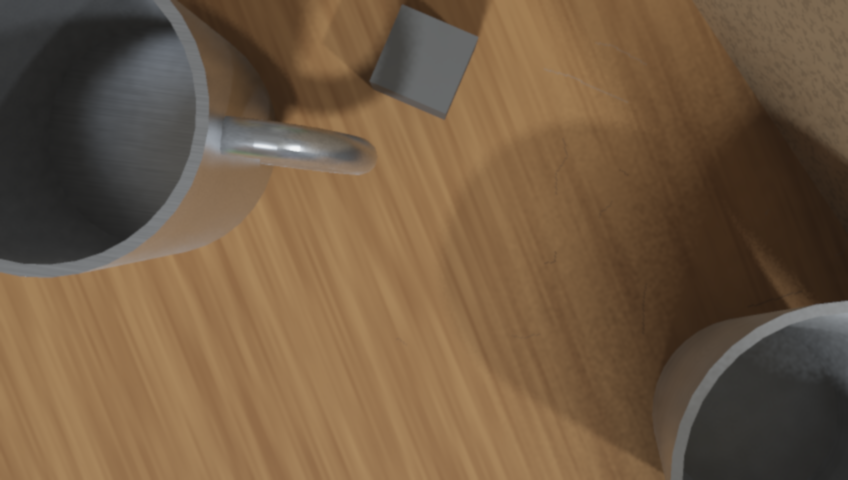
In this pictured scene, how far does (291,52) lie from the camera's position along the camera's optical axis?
360mm

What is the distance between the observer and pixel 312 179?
362 millimetres

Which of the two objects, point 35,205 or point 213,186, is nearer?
point 213,186

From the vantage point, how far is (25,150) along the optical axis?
336 millimetres

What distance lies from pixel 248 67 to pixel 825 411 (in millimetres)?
219

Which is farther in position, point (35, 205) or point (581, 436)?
point (581, 436)

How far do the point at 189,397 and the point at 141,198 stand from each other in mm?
68

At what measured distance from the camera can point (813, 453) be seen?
360 millimetres

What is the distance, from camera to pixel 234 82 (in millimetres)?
290

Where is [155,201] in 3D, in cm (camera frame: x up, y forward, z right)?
(1.3, 35.8, -8.9)

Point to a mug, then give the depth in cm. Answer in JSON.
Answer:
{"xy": [134, 134], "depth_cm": 35.8}

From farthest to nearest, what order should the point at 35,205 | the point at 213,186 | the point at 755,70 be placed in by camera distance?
the point at 755,70 > the point at 35,205 > the point at 213,186

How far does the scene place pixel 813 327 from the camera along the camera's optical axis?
0.327 m

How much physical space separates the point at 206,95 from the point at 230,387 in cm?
14.3

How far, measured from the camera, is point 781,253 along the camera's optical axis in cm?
36.2

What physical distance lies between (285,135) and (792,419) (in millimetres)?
201

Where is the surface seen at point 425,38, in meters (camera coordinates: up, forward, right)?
(0.062, 0.335, 0.000)

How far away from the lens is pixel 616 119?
36.1 centimetres
